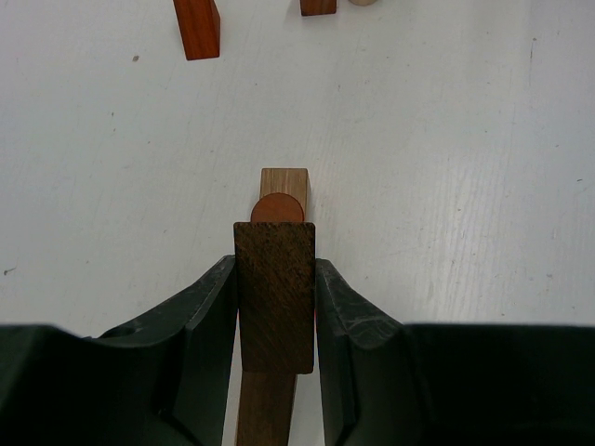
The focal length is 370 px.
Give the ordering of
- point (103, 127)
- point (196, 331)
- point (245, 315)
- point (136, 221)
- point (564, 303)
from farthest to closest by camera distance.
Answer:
1. point (103, 127)
2. point (136, 221)
3. point (564, 303)
4. point (245, 315)
5. point (196, 331)

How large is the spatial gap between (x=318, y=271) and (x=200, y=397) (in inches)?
2.26

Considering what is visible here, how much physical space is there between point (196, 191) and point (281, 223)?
0.555 feet

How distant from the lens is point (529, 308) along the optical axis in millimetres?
240

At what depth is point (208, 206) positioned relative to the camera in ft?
0.923

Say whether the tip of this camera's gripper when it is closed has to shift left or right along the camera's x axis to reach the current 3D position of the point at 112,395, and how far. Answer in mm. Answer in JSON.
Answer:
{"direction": "left", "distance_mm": 20}

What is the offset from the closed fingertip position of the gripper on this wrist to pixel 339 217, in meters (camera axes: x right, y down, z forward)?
(0.041, -0.023, 0.119)

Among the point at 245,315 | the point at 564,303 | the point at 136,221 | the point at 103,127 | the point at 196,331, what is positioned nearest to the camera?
the point at 196,331

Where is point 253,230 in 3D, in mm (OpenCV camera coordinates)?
(-14, 2, 135)

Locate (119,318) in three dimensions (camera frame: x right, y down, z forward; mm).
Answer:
(-127, 68, 269)

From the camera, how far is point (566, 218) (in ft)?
0.821

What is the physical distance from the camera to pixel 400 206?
0.265 metres

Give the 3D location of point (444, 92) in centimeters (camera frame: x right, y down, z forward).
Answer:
(12.0, -10.4, 28.1)

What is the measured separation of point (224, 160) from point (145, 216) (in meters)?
0.076

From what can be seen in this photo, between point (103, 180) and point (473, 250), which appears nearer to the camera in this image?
point (473, 250)

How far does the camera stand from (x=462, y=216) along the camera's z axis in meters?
0.258

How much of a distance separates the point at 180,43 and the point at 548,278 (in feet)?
1.125

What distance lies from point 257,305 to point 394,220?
154 mm

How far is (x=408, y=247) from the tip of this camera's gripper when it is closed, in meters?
0.140

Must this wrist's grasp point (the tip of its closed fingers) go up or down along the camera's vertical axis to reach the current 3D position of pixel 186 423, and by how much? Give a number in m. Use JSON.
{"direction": "down", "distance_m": 0.025}

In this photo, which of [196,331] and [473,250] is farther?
[473,250]

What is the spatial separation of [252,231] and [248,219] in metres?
0.142

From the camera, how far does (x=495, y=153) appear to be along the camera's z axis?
0.266 metres

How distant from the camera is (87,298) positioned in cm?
27.5

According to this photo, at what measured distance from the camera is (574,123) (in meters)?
0.265

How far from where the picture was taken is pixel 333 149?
28.1 cm
